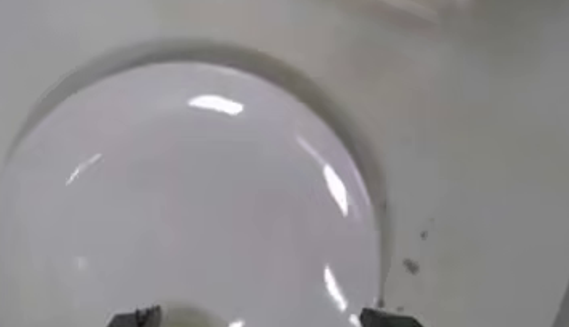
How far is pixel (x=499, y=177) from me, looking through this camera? Depth: 48.3 centimeters.
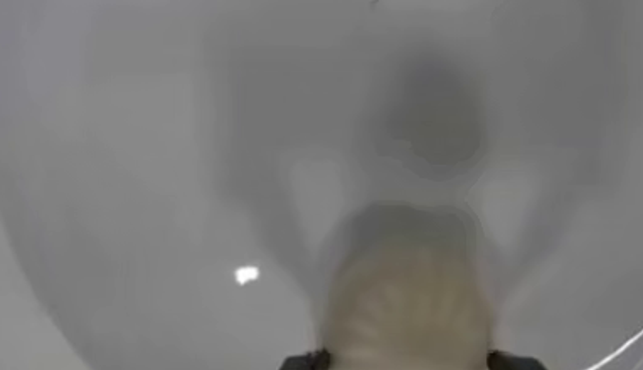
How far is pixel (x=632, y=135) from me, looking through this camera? Depth: 24.4 centimeters.
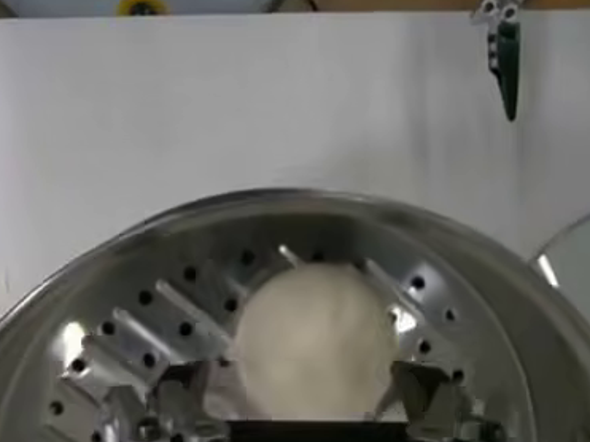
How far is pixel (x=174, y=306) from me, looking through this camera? Depth: 24.5 centimeters.
